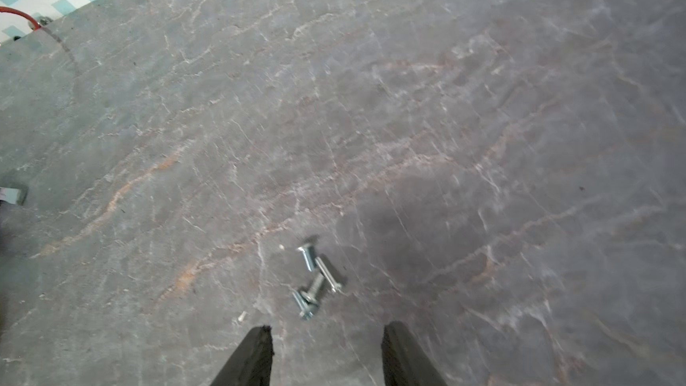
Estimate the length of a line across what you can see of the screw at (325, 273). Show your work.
True size ≈ 2.3 cm
Edges: (315, 259), (339, 292)
Size in the image = √((339 − 315)² + (292 − 259)²) = 41 px
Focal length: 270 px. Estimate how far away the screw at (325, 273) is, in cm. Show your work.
Distance from the camera = focal length × true size / size in the image = 270 × 2.3 / 41 = 15.1 cm
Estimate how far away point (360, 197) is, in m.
0.172
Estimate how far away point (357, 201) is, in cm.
17.2
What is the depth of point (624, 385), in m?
0.112
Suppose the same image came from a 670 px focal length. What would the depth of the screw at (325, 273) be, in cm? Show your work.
Distance from the camera = focal length × true size / size in the image = 670 × 2.3 / 41 = 37.6 cm
